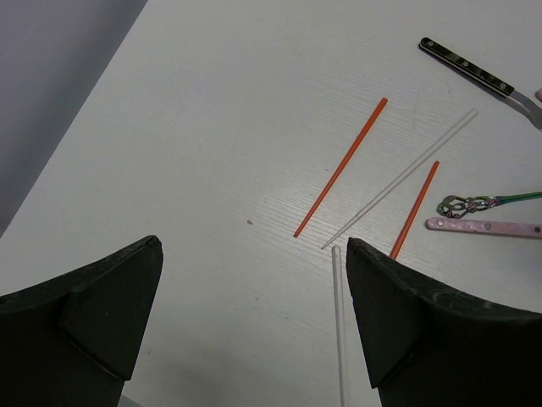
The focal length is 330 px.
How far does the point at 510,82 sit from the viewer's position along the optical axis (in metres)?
0.375

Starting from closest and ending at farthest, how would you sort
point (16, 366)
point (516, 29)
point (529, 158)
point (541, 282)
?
point (16, 366), point (541, 282), point (529, 158), point (516, 29)

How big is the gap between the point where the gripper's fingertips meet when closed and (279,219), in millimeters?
207

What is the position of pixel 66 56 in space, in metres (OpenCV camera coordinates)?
(-0.244, -0.185, 0.404)

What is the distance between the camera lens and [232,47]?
412mm

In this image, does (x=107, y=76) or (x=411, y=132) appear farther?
(x=107, y=76)

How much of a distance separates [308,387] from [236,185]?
215 mm

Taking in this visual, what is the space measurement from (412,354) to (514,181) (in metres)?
0.357

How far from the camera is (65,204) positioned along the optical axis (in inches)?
14.91

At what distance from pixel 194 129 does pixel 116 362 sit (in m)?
0.318

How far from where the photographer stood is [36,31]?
1.188 feet

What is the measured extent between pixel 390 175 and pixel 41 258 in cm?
39.5

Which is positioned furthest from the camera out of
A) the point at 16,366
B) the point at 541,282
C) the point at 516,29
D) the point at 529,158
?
the point at 516,29

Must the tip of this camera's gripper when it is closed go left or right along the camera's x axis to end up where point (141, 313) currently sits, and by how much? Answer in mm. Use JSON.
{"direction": "left", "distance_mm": 41}

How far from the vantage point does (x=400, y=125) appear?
14.63 inches

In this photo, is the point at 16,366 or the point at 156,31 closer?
the point at 16,366

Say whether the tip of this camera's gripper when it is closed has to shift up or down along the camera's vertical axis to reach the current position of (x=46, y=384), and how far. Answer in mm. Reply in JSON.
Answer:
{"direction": "down", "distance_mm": 23}

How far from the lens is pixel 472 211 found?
343 millimetres

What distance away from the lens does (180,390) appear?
0.322 m

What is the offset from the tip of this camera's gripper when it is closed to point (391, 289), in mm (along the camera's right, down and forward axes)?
(41, 7, -55)

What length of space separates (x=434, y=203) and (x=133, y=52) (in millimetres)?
404

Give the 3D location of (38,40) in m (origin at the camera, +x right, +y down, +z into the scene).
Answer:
(-0.253, -0.186, 0.367)

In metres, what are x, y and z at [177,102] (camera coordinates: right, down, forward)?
(-0.105, -0.126, 0.399)

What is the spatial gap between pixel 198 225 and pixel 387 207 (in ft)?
0.664

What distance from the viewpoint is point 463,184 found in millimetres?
351

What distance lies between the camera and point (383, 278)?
101mm

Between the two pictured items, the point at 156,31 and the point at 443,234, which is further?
the point at 156,31
